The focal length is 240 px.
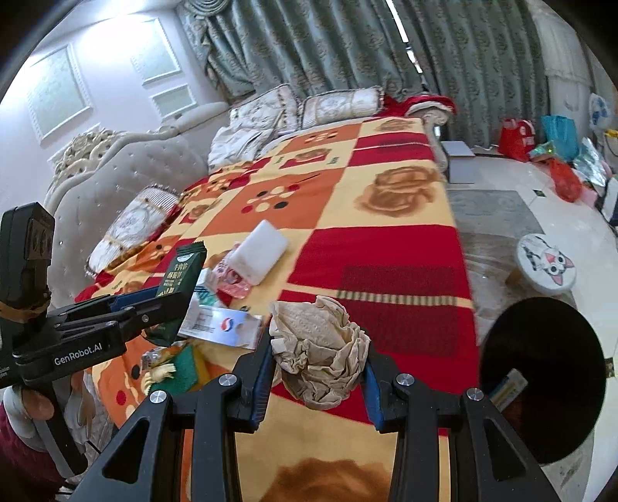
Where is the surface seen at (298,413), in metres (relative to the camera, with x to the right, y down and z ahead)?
(-0.011, 0.132, 0.200)

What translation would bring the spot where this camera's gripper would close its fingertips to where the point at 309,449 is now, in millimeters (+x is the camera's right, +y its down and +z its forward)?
(-2, 119, 42)

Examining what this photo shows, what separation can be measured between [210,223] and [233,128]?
1610mm

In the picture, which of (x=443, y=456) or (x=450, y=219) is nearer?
(x=443, y=456)

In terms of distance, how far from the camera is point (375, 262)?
304 mm

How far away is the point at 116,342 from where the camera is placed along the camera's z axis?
0.094 m

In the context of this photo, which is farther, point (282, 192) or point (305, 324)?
point (282, 192)

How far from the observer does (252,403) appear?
0.231 ft

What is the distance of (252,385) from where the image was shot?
0.076m

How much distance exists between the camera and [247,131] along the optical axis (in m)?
1.624

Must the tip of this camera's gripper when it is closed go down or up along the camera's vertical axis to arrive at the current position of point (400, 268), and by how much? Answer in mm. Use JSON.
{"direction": "up", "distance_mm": 44}

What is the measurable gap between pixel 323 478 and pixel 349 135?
3.110 feet

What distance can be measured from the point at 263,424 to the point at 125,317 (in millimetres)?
164

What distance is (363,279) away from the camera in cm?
29.1

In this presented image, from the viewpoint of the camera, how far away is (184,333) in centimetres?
28.1

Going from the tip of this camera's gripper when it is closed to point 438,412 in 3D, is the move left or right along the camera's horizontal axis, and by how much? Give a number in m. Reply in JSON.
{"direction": "right", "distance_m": 0.042}

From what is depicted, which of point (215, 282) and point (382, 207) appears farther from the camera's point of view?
point (382, 207)

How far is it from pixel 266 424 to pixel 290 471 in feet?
0.181

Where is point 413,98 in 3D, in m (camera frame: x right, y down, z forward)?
(0.635, -1.098, 1.079)

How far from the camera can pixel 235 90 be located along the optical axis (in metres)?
1.729

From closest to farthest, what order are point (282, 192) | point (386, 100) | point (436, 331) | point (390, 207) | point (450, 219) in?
point (436, 331), point (450, 219), point (390, 207), point (282, 192), point (386, 100)

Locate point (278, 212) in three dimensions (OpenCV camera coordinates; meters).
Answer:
(-0.069, -0.131, 0.489)

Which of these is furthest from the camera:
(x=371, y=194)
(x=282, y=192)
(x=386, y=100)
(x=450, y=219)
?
(x=386, y=100)

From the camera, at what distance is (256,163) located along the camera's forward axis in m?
0.880

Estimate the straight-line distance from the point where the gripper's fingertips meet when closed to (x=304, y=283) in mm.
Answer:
190

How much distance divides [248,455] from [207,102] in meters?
2.618

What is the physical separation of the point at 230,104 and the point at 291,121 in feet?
2.834
